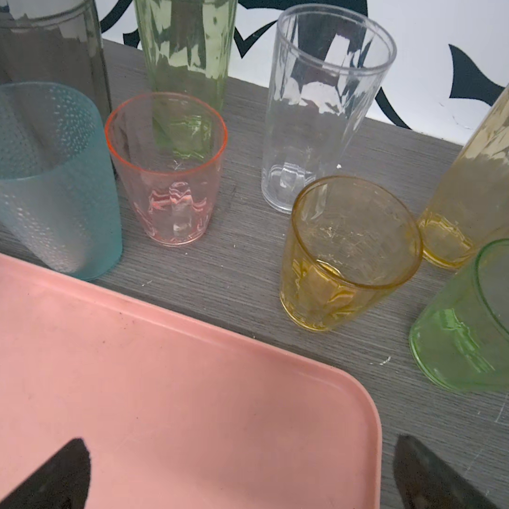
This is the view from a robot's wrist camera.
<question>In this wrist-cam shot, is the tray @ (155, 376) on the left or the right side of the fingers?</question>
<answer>left</answer>
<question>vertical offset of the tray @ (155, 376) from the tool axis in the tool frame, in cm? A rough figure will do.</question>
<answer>8 centimetres down</answer>
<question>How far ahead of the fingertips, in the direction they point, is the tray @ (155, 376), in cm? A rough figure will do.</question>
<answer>11 centimetres</answer>
